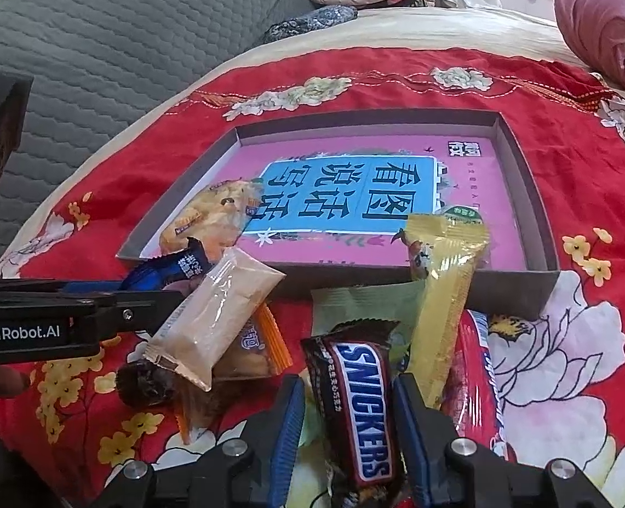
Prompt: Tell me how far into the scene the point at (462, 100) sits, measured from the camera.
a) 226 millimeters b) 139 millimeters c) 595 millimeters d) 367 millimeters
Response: d

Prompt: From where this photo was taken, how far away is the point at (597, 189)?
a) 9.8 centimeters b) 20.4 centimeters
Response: b

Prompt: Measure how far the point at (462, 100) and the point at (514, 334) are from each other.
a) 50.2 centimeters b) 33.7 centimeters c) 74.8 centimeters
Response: b

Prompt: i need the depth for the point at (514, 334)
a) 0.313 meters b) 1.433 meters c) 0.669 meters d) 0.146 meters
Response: d

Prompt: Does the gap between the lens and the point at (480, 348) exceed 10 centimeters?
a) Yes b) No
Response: a

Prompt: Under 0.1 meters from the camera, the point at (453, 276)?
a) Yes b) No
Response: b

